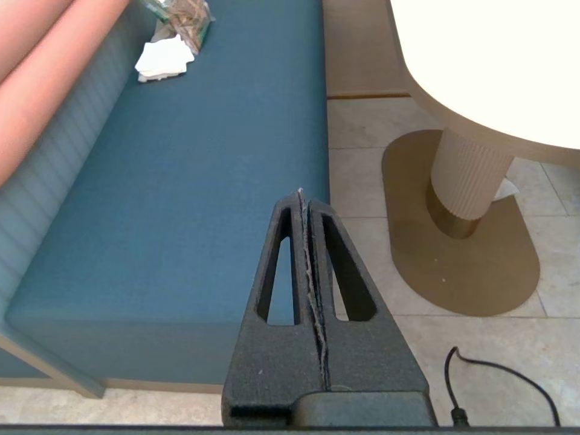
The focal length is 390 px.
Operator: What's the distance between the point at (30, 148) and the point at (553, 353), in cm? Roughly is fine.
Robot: 119 cm.
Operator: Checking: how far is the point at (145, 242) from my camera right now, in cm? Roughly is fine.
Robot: 66 cm.
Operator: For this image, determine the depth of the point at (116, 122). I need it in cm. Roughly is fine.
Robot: 90 cm.
